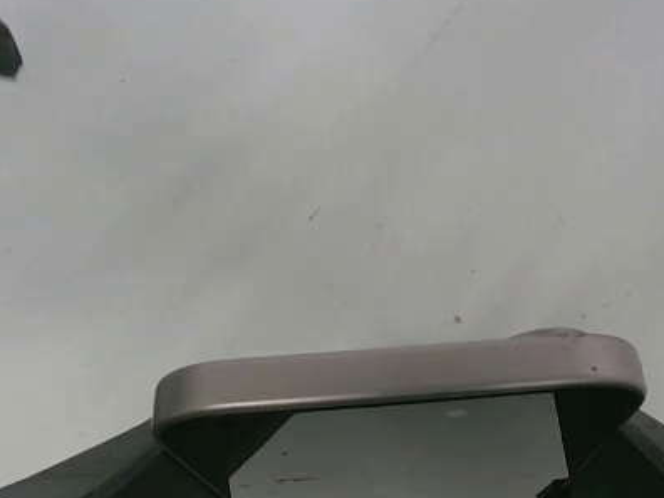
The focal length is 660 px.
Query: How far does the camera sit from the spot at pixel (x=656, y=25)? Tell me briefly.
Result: 16.2 in or so.
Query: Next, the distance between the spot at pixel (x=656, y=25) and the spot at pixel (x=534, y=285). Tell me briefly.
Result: 7.6 in
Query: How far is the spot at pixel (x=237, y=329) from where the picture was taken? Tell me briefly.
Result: About 14.9 in.
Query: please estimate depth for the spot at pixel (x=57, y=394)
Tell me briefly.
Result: It's 14.9 in away.
